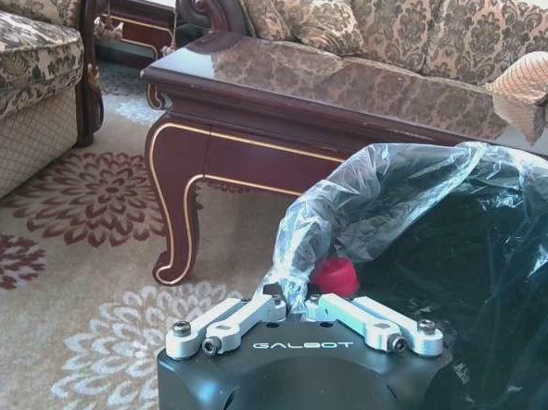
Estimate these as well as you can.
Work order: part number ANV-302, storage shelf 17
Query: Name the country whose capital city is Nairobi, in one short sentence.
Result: Nairobi is the capital of Kenya.
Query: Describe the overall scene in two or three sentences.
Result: A robot gripper is in the foreground of a living room, next to a dark container lined with a clear plastic bag. Behind it are a glossy dark reddish-brown table with gold trim and sofas covered in a floral pattern. The floor is covered by a beige carpet with large flower designs.
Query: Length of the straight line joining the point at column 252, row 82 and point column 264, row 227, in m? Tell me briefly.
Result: Just about 0.613 m.
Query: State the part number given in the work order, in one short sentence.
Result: The part number is ANV-302.
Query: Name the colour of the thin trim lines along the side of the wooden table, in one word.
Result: Gold
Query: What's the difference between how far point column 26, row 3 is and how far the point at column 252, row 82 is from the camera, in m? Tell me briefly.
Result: 0.378 m farther.
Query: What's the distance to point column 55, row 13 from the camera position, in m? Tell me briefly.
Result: 1.045 m, roughly.
